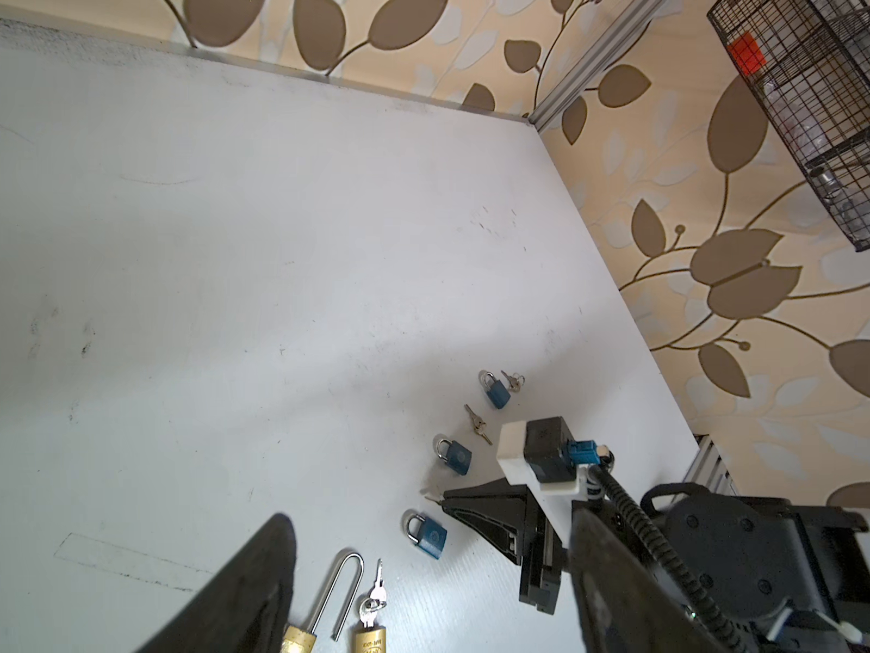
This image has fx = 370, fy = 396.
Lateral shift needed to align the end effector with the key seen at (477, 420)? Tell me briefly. Something like 0.052 m to the right.
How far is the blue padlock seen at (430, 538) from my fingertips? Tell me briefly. My estimate: 0.267 m.
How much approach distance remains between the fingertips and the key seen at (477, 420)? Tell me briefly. Looks like 0.266 m.
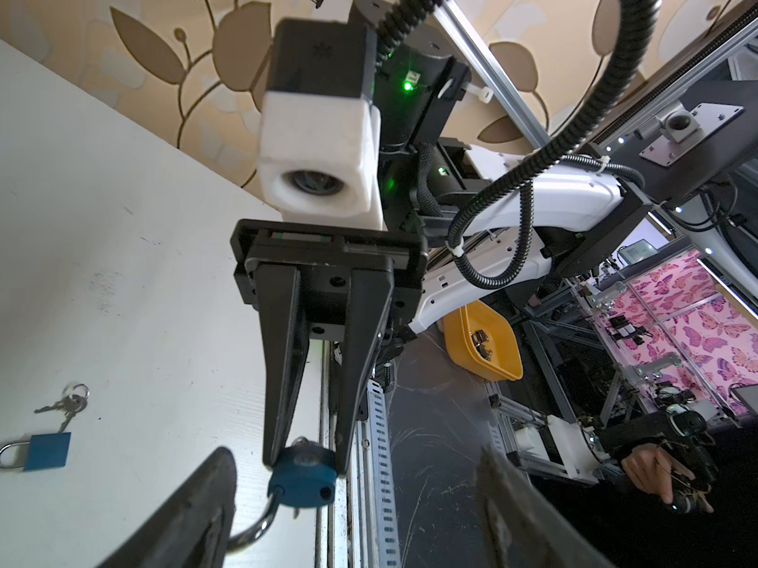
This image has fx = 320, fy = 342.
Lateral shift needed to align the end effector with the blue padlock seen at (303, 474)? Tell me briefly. Something like 0.019 m to the left.
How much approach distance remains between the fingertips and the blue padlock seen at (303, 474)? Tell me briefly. Looks like 0.014 m.
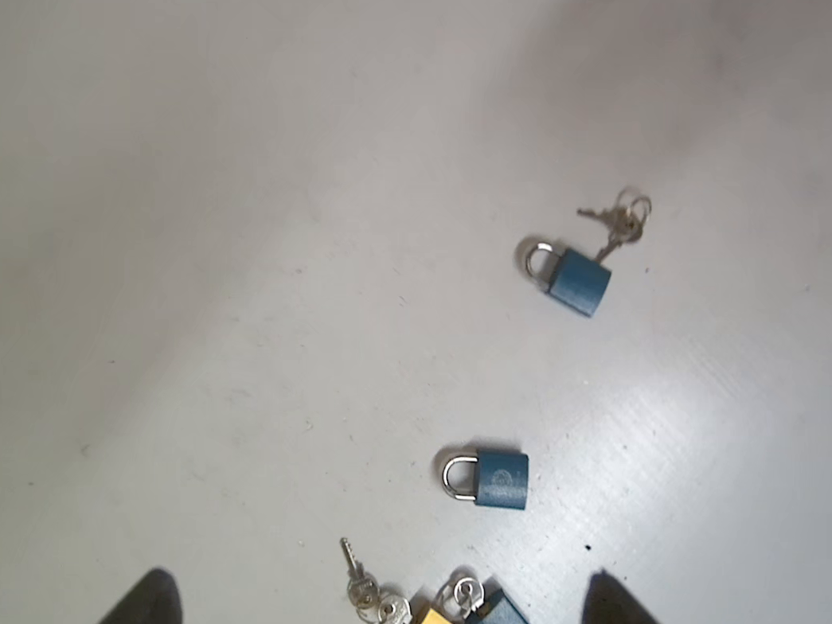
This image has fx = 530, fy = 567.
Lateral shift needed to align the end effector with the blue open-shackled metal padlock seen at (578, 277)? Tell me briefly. Something like 0.098 m to the right.
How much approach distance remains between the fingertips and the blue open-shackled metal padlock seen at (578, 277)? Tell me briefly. Looks like 0.176 m.
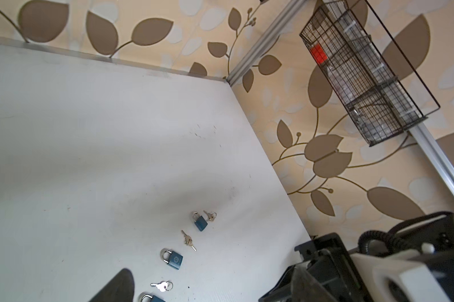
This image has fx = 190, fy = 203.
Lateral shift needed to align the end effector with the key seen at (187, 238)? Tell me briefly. Something like 0.055 m to the left.
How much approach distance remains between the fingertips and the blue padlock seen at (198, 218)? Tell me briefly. Looks like 0.289 m.
